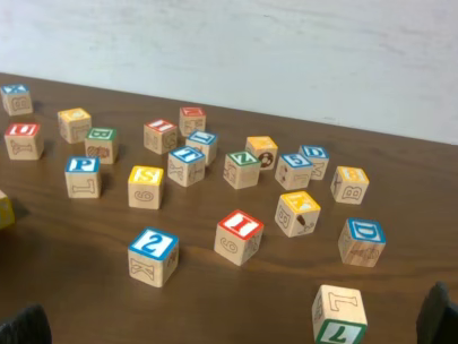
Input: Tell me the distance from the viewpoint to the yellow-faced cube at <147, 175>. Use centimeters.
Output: From where the picture was taken, the yellow-faced cube at <147, 175> is about 35.4 cm away.
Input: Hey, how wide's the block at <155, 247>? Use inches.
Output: Width-wise, the block at <155, 247> comes in at 1.6 in.
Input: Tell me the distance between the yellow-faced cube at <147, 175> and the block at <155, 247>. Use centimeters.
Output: The block at <155, 247> lies at a distance from the yellow-faced cube at <147, 175> of about 9.8 cm.
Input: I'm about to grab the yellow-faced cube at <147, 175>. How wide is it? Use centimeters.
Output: A grasp on the yellow-faced cube at <147, 175> requires a jaw opening of about 3.4 cm.
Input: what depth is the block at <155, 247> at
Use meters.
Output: The block at <155, 247> is at a depth of 0.280 m.
